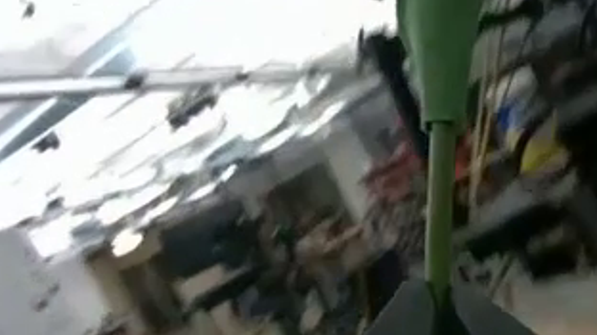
sensor-to-spot at (x=333, y=20) distance	4.93 metres
sensor-to-spot at (x=295, y=163) distance	5.01 metres
Euclidean distance the spot at (x=295, y=163) to the spot at (x=236, y=186)	0.50 metres
Euclidean the spot at (x=113, y=177)–the spot at (x=333, y=20)	2.10 metres
the spot at (x=113, y=177) depth from viewpoint	5.03 metres
depth to the spot at (x=236, y=186)	5.00 metres
lens-to-spot at (x=230, y=274) distance	4.88 metres
sensor-to-spot at (x=243, y=215) distance	4.96 metres
